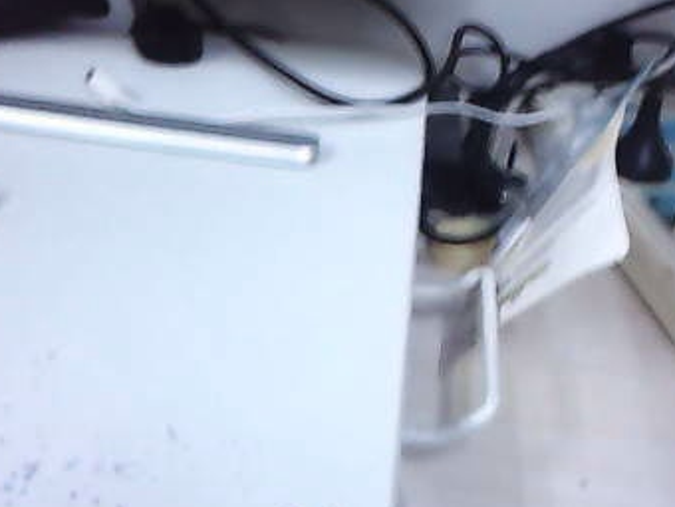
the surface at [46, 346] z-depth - 11.5 inches
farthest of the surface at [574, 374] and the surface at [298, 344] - the surface at [574, 374]
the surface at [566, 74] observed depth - 22.4 inches
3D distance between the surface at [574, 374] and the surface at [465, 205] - 4.5 inches
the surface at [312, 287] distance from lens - 12.9 inches
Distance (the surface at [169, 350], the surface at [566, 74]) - 14.6 inches
